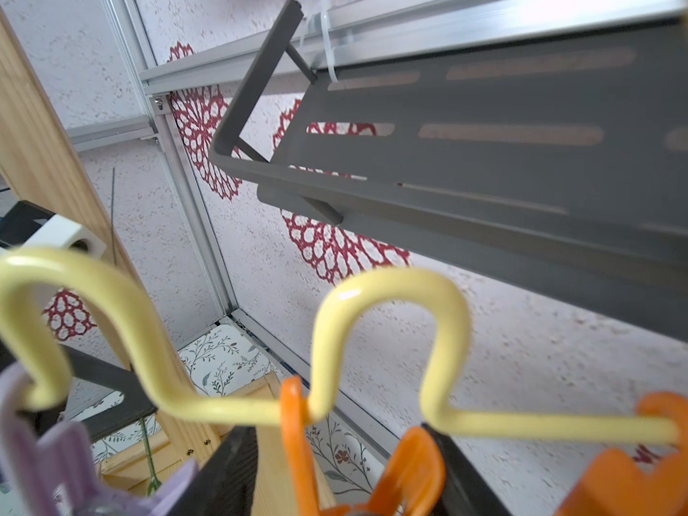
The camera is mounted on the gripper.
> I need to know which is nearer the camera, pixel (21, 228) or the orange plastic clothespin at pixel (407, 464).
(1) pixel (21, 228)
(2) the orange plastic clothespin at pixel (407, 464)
2
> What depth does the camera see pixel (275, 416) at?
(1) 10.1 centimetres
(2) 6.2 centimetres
2
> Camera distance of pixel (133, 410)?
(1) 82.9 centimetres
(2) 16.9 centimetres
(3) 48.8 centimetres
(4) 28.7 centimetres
2
